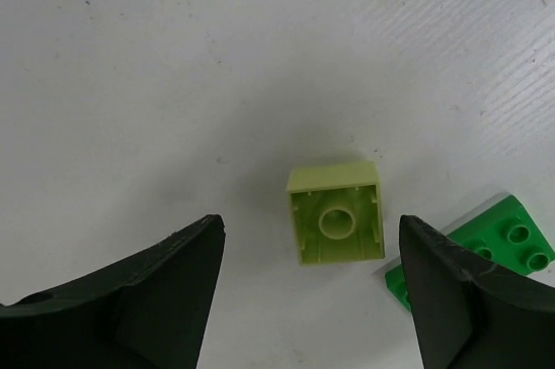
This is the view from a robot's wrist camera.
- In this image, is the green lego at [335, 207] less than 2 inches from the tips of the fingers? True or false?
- true
